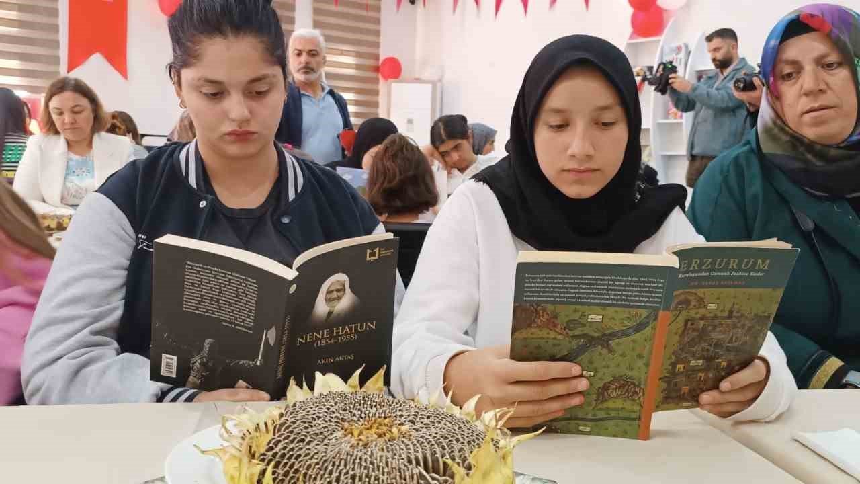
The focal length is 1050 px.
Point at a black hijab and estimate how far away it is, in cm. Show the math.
Location: (551, 204)
Edge pixels: (558, 39), (591, 251)
Apparent size = √((591 - 558)² + (251 - 39)²) = 215 px
Physical size ≈ 33.5 cm
Depth = focal length × physical size / apparent size = 1050 × 33.5 / 215 = 163.6 cm
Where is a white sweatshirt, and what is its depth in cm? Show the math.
Location: (484, 297)
Edge pixels: (412, 284), (777, 342)
Apparent size = √((777 - 412)² + (342 - 284)²) = 370 px
Physical size ≈ 56.9 cm
Depth = focal length × physical size / apparent size = 1050 × 56.9 / 370 = 161.5 cm
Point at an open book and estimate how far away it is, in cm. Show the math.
Location: (648, 323)
Edge pixels: (510, 354), (782, 294)
Apparent size = √((782 - 510)² + (354 - 294)²) = 279 px
Physical size ≈ 34.4 cm
Depth = focal length × physical size / apparent size = 1050 × 34.4 / 279 = 129.5 cm
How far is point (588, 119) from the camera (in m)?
1.543
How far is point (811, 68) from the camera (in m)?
1.882
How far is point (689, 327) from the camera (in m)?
1.324
